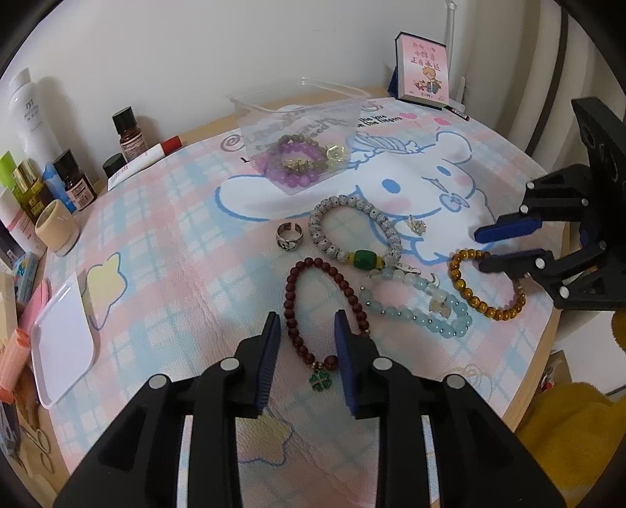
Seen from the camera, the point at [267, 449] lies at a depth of 8.8 cm.
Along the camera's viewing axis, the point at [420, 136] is 27.5 cm out.
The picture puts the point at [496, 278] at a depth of 14.4 cm.
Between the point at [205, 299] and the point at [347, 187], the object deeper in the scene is the point at [347, 187].
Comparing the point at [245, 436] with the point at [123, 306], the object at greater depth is the point at [123, 306].
